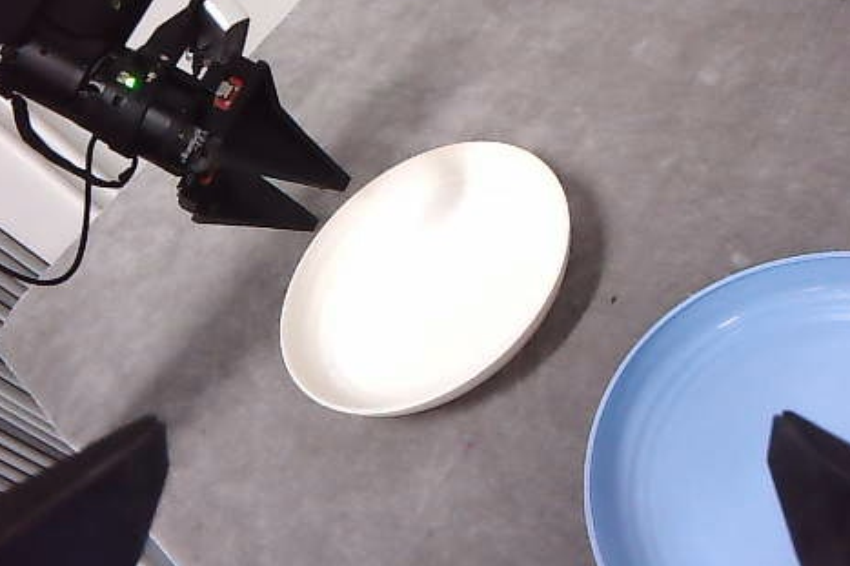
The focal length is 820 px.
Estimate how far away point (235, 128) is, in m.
0.457
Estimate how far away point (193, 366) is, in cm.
58.2
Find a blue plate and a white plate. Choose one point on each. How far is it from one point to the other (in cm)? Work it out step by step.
Blue plate: at (723, 446), depth ≈ 35.6 cm
White plate: at (426, 273), depth ≈ 51.4 cm
Gap across the image ≈ 15.3 cm
Depth gap = 51.4 − 35.6 = 15.8 cm
Distance = √(gap across the image² + depth gap²) = √(15.3² + 15.8²) = 22.0 cm
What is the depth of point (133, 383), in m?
0.605
